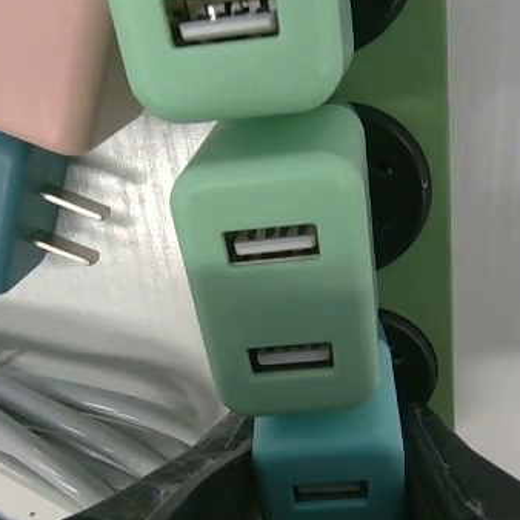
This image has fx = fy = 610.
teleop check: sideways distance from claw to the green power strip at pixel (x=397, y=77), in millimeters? right: 13 millimeters
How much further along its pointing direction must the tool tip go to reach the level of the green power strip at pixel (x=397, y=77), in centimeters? roughly 2.8 centimeters
